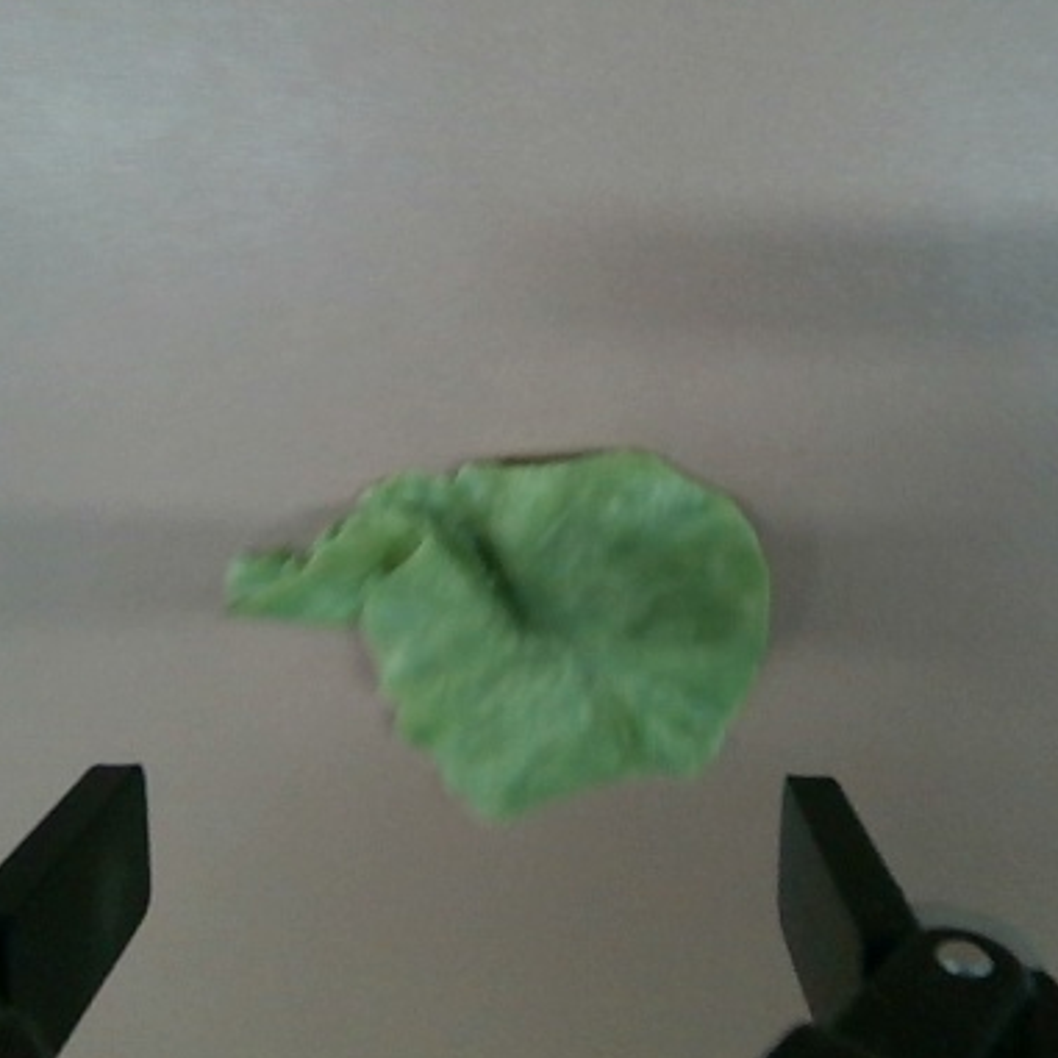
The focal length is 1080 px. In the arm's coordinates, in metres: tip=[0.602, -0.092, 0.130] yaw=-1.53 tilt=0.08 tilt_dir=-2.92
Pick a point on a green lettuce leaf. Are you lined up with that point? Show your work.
Green lettuce leaf: at (559, 615)
Where the gripper would land: (489, 559)
Offset right in the image ≈ 0.020 m
Offset up in the image ≈ -0.017 m
Image right, in the arm's axes = (cos(yaw), sin(yaw)) = (cos(-1.53), sin(-1.53)) = (0.041, -0.999)
Image up, in the arm's axes = (-sin(yaw), cos(yaw)) = (0.999, 0.041)
Move = offset right * image right + offset up * image up = 0.020 * (0.041, -0.999) + (-0.017) * (0.999, 0.041) = (-0.016, -0.021) m
New position = tip + move = (0.602, -0.092) + (-0.016, -0.021) = (0.586, -0.113) m
Length of the move = sqrt((-0.016)^2 + (-0.021)^2) = 0.026 m
Lined up (within 0.02 m)? 0.026 >= 0.02, so no
